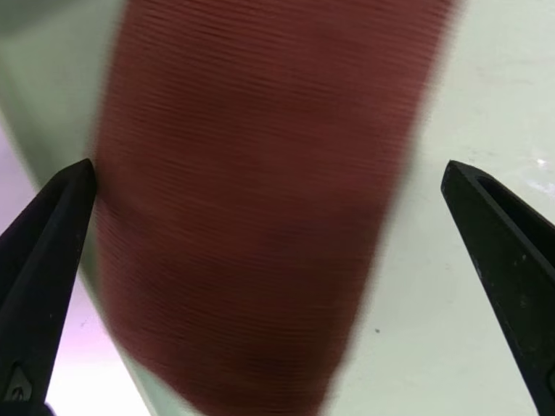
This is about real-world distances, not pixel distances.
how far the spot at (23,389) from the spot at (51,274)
0.022 m
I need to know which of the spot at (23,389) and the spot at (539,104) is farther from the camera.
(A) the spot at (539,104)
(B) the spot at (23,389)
(A)
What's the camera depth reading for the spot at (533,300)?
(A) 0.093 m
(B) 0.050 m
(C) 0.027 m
(A)
